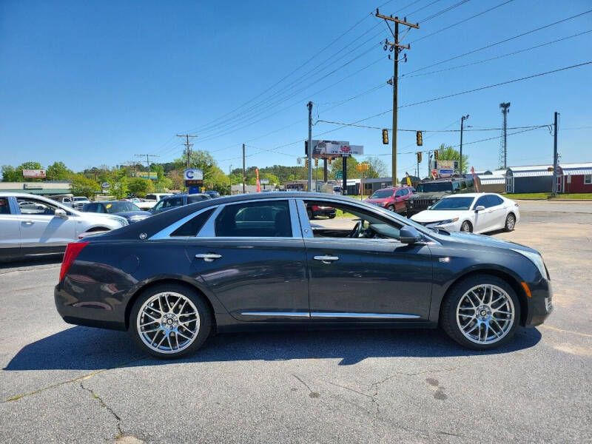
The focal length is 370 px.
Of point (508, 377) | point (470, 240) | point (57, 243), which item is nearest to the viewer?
point (508, 377)

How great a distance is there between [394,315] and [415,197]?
16501 mm

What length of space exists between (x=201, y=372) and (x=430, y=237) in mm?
2437

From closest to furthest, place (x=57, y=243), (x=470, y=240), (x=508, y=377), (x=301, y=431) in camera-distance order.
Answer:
(x=301, y=431), (x=508, y=377), (x=470, y=240), (x=57, y=243)

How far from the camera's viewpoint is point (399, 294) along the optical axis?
3459 mm

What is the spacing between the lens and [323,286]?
11.2 ft

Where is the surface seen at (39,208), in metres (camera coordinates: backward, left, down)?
(-8.51, 5.90, -0.31)

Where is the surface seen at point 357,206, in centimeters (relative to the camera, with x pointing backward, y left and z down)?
(-371, -61, -16)

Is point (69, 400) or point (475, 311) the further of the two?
point (475, 311)

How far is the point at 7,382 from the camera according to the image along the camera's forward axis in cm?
302

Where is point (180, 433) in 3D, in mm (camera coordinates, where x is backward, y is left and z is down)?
(-2381, 741, 1360)

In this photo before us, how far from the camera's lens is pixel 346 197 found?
3.96 meters

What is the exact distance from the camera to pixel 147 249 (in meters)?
3.40

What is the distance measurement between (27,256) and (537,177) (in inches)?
2573

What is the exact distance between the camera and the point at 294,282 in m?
3.40

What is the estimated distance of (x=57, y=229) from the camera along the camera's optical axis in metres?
8.46

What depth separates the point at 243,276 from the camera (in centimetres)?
338

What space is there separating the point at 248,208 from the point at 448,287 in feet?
6.75

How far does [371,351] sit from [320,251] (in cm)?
110

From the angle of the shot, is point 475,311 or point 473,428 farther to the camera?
point 475,311

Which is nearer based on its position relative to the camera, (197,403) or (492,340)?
(197,403)

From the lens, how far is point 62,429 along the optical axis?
2.42 m

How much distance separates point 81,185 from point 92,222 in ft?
236
